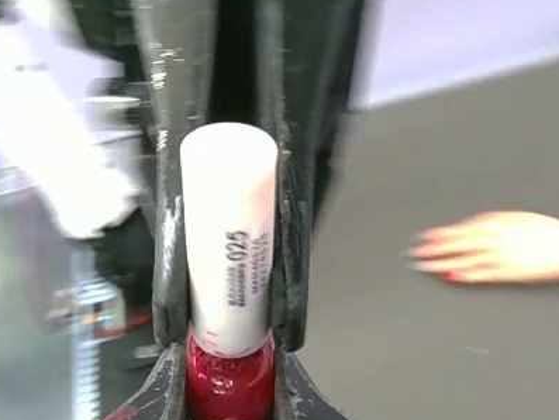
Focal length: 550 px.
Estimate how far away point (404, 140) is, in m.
0.750
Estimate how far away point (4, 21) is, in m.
0.428
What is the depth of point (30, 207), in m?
0.803
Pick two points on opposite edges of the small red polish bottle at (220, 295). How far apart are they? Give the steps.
True size ≈ 1.5 cm
Edge pixels: (190, 295), (268, 295)
Size in pixels = 268 − 190 = 78 px
